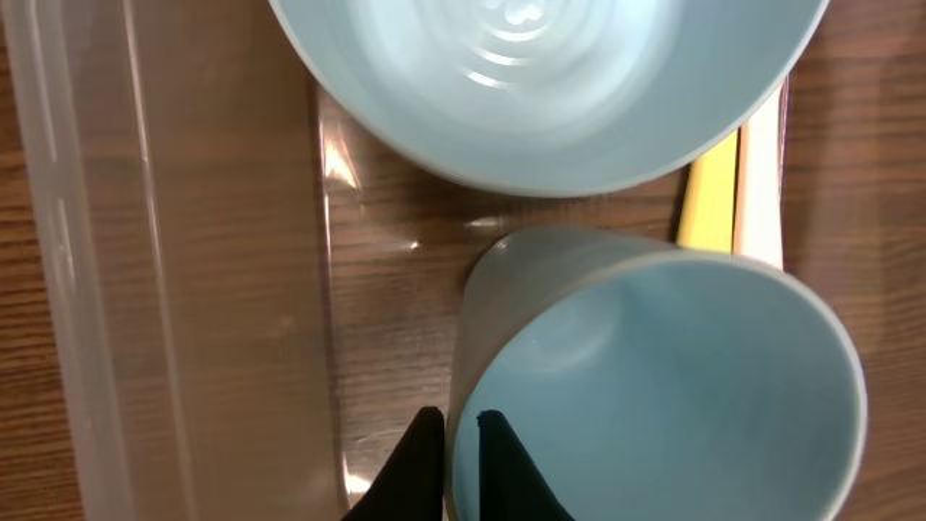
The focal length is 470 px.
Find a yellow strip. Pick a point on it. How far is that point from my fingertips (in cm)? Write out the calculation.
Where the fingertips would meet: at (460, 428), depth ~ 9.5 cm
Yellow strip: at (709, 188), depth ~ 15.7 cm
Ahead = object depth - fingertip depth = 15.7 - 9.5 = 6.2 cm
Right of the fingertips ~ 8.3 cm
Down from the fingertips ~ -5.8 cm
Distance = sqrt(ahead**2 + right**2 + down**2) = sqrt(6.2**2 + 8.3**2 + (-5.8)**2) = 11.9 cm
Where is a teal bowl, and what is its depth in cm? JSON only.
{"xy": [536, 73], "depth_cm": 14.1}
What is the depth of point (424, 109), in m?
0.135
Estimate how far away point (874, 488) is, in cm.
18.7
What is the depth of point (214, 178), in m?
0.155
